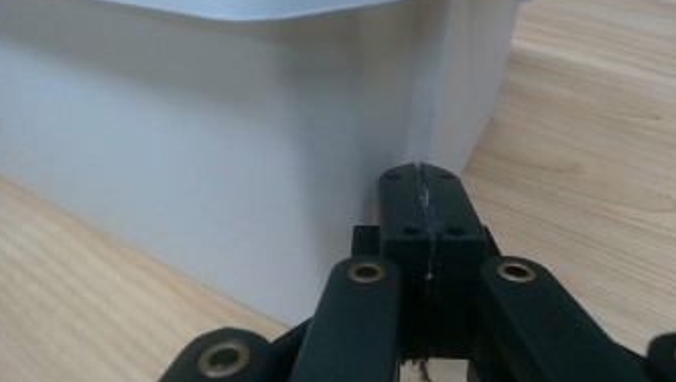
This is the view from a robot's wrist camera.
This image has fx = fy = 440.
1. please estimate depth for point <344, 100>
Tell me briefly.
Depth: 0.077 m.
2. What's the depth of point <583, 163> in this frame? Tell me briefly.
Looks like 0.197 m.
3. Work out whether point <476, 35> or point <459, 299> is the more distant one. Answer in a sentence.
The farther one is point <476, 35>.
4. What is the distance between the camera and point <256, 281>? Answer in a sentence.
It's roughly 0.133 m from the lens.
